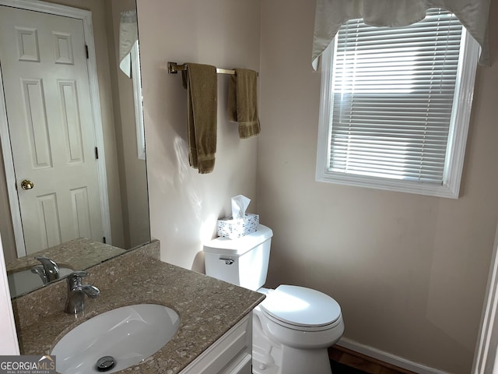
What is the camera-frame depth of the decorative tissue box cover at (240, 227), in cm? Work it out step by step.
Edges: (216, 231), (259, 223)
True size parallel to the image plane ≈ 25.0 cm
Size in pixels = √((259 − 216)² + (231 − 223)²) = 44 px
Focal length ≈ 370 px
Distance = focal length × true size ÷ size in pixels = 370 × 25.0 ÷ 44 = 210.2 cm
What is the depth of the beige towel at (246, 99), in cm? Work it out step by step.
Edges: (241, 68), (245, 138)
True size parallel to the image plane ≈ 38.6 cm
Size in pixels = √((245 − 241)² + (138 − 68)²) = 70 px
Distance = focal length × true size ÷ size in pixels = 370 × 38.6 ÷ 70 = 204.0 cm
